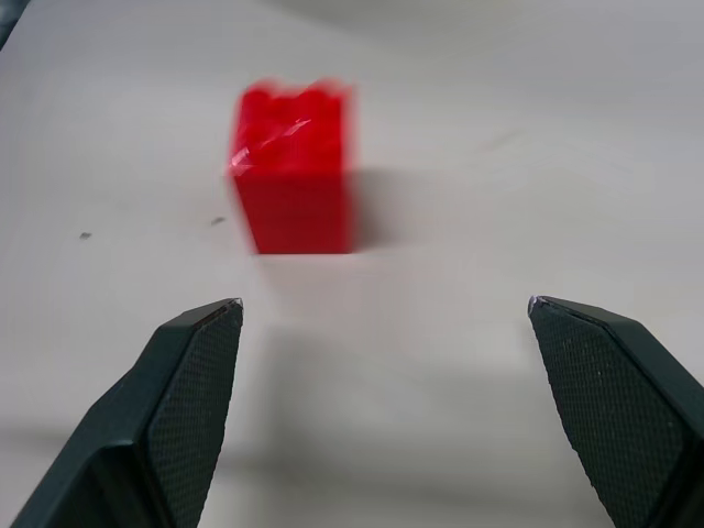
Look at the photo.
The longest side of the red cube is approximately 43 millimetres.
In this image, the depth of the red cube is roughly 98 millimetres.
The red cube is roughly 27 millimetres across.
